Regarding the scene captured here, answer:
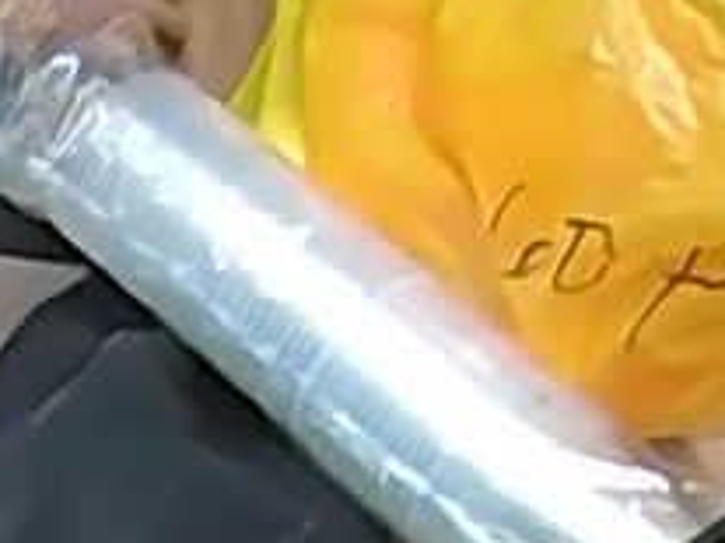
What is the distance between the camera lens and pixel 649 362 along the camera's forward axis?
25.75 inches

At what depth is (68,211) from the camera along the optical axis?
0.70m

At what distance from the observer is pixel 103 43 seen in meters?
0.71

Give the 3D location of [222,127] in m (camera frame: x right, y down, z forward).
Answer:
(-0.047, -0.048, 0.699)

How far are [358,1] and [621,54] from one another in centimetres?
13.7

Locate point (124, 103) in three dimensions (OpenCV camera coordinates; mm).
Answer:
(-80, -57, 699)

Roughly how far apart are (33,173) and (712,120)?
22.6 cm

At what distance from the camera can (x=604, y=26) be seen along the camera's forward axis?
617mm

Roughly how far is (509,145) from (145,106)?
0.14 m

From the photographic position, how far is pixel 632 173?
0.61 metres

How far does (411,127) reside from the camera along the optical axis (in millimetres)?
672

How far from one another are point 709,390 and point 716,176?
0.311 ft

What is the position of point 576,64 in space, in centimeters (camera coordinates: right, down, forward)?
(6.2, -6.0, 60.7)

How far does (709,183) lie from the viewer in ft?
1.99

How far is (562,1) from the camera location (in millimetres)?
634

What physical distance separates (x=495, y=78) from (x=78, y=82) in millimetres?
156

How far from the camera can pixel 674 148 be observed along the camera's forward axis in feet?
2.00
